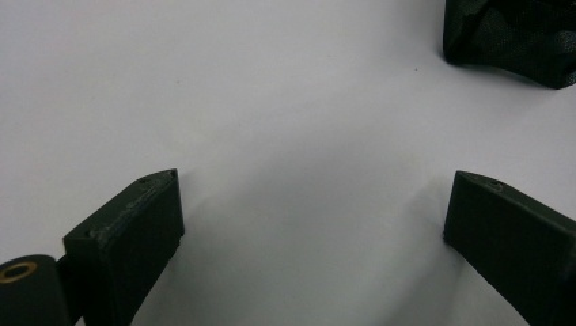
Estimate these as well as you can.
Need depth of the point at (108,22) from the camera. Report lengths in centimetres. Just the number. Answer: 14.7
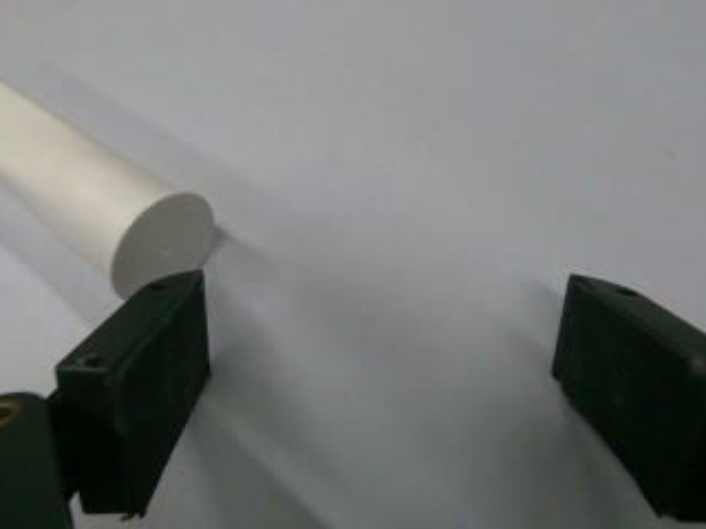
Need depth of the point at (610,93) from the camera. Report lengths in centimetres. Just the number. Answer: 14.7
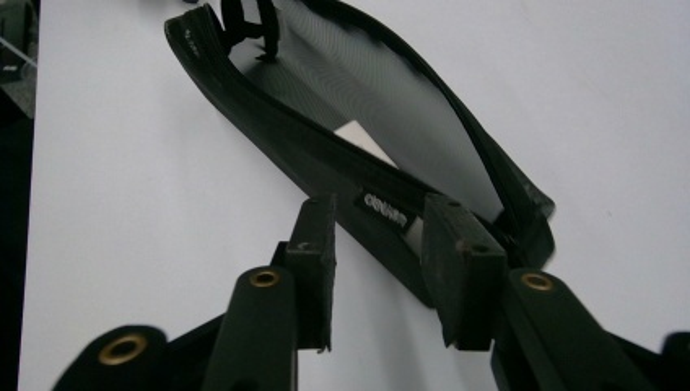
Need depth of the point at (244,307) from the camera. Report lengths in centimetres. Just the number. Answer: 6.3
